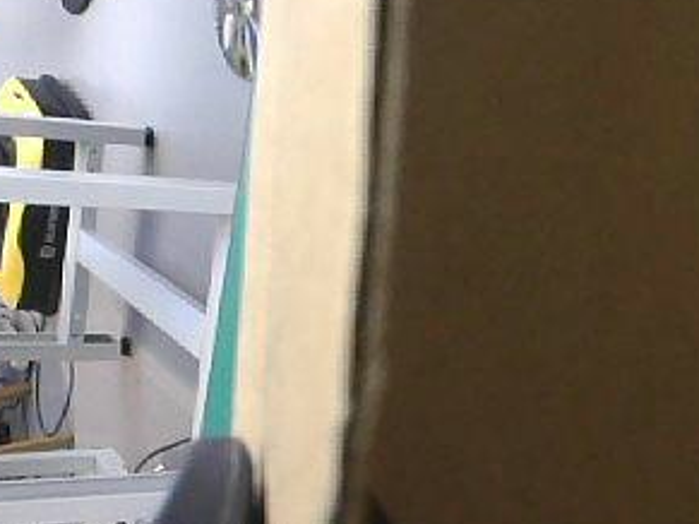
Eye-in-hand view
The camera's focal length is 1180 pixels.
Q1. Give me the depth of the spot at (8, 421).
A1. 3.082 meters

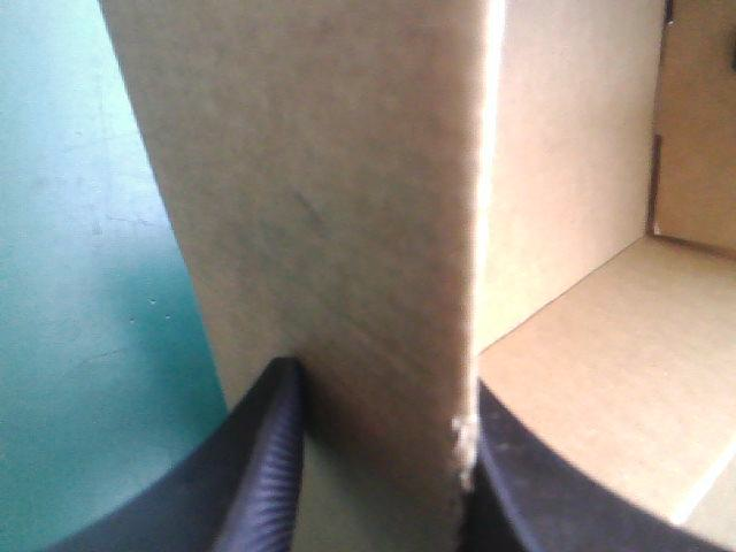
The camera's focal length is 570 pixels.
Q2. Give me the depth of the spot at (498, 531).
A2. 0.068 meters

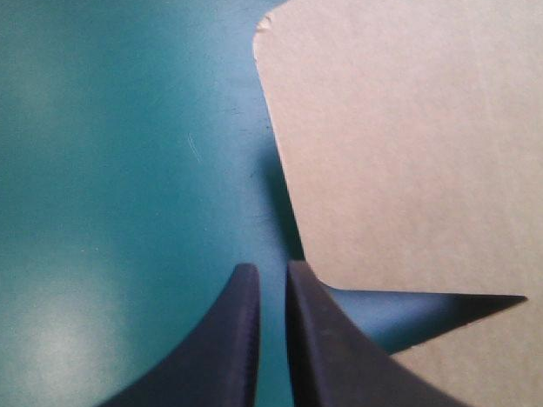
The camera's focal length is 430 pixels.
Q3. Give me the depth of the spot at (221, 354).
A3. 0.075 meters

